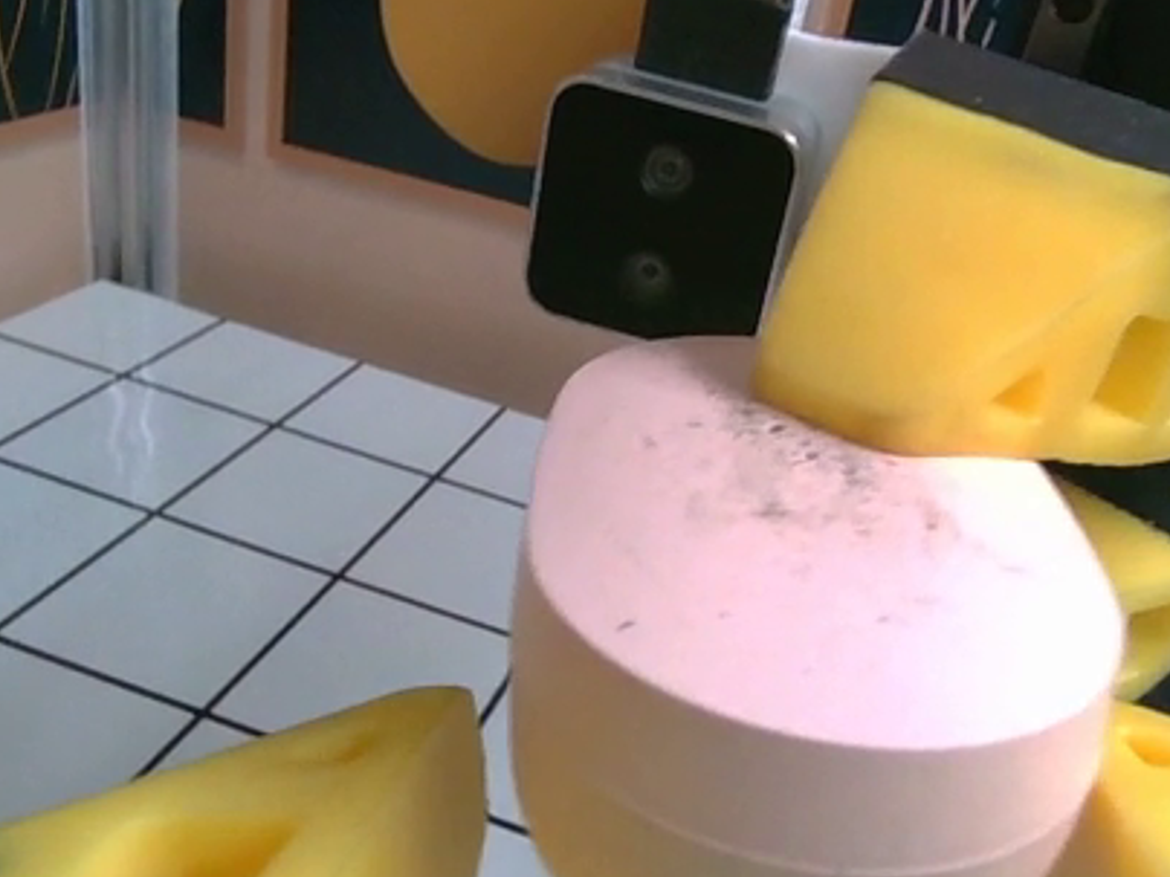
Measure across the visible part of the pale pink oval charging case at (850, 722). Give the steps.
Actual size ≈ 3.8 cm
Opposite edges: (518, 578), (1073, 819)
Size in pixels = √((1073 - 518)² + (819 - 578)²) = 605 px
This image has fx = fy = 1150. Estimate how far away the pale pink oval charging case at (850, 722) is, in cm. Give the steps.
Distance = focal length × actual size / size in pixels = 1150 × 3.8 / 605 = 7.2 cm
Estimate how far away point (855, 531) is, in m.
0.080
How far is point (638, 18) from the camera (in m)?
0.684
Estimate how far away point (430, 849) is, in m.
0.079
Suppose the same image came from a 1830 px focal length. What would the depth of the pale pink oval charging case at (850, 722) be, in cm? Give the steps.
Distance = focal length × actual size / size in pixels = 1830 × 3.8 / 605 = 11.5 cm
